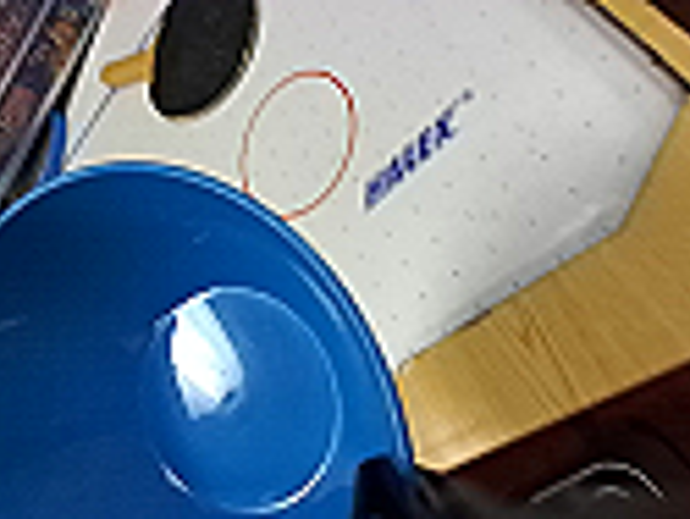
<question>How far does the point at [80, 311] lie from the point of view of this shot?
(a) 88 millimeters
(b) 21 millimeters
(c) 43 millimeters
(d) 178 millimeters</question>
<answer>d</answer>
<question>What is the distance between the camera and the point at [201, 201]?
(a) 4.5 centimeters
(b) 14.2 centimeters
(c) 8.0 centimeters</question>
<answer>b</answer>
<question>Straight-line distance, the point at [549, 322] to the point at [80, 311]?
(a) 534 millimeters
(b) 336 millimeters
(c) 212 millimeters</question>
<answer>c</answer>
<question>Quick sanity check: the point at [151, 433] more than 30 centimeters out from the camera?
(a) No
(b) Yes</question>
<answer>a</answer>
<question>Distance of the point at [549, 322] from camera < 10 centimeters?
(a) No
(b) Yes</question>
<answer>a</answer>
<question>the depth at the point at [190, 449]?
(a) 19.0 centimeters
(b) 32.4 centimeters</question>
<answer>a</answer>
